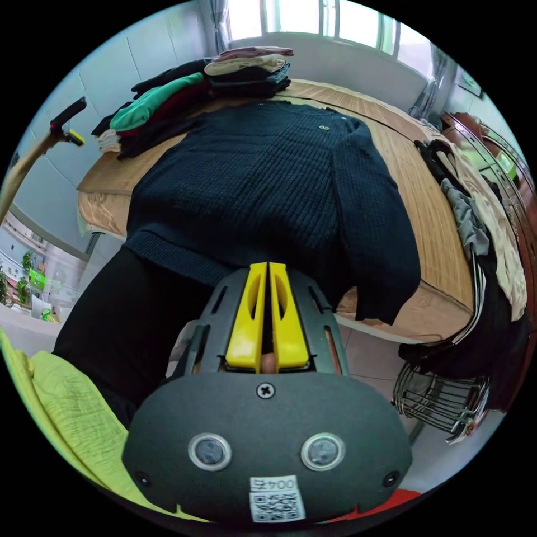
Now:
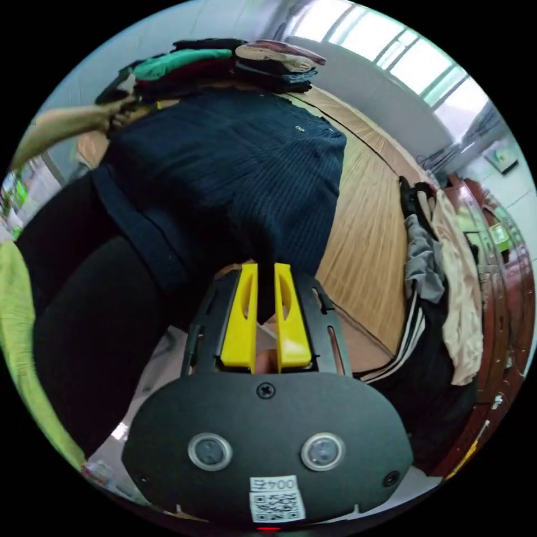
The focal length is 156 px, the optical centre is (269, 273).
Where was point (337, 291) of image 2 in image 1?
[434, 275]
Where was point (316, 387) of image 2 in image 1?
on the gripper
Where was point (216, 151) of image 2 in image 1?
[284, 175]
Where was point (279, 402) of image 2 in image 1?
on the gripper
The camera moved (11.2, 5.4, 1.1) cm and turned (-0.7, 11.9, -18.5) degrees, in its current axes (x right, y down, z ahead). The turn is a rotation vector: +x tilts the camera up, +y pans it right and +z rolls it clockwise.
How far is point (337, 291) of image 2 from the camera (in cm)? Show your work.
In image 1: (434, 275)
Lens distortion: too large to triangulate
Estimated depth ≈ 19.8 cm
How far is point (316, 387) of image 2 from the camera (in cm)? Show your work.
In image 1: it moves with the camera, so can't triangulate
Estimated depth ≈ 4.5 cm
